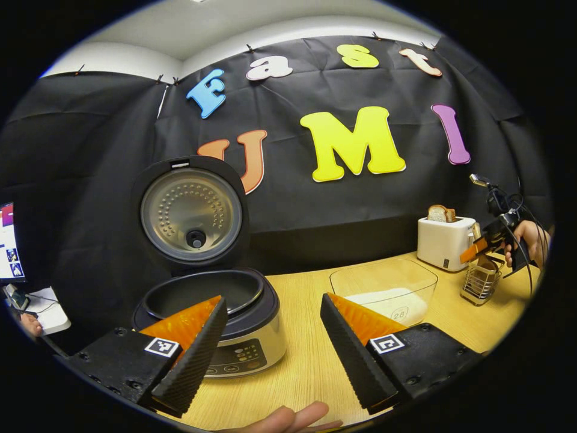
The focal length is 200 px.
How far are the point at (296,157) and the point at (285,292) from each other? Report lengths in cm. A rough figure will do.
48
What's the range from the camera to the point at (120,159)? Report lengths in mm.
561
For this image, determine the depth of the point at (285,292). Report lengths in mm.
498
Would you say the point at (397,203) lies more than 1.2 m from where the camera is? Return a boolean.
False
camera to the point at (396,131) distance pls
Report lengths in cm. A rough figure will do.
51
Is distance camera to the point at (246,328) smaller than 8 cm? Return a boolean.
False
